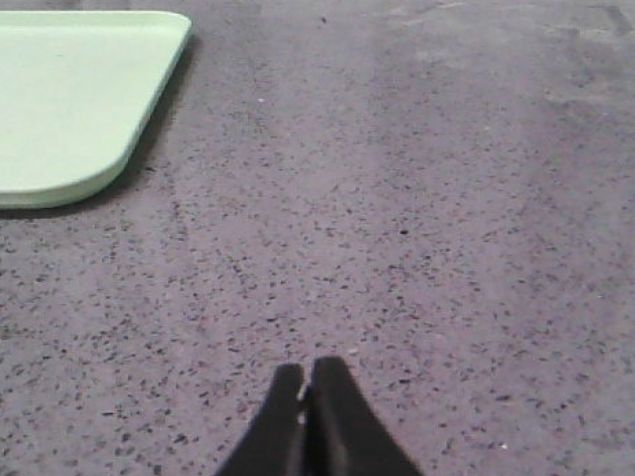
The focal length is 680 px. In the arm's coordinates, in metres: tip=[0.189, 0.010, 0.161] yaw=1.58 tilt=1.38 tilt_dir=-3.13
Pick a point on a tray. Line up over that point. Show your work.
Tray: at (3, 109)
Going straight down, the gripper lands: below the image
Offset right in the image ≈ -0.171 m
Offset up in the image ≈ 0.268 m
Image right, in the arm's axes = (cos(yaw), sin(yaw)) = (cos(1.58), sin(1.58)) = (-0.009, 1.000)
Image up, in the arm's axes = (-sin(yaw), cos(yaw)) = (-1.000, -0.009)
Move = offset right × image right + offset up × image up = -0.171 × (-0.009, 1.000) + 0.268 × (-1.000, -0.009) = (-0.266, -0.173) m
Goal = tip + move = (0.189, 0.010) + (-0.266, -0.173) = (-0.077, -0.163) m
Distance to move = √((-0.266)² + (-0.173)²) = 0.317 m
Lined up already (within 0.02 m)? 0.317 ≥ 0.02, so no
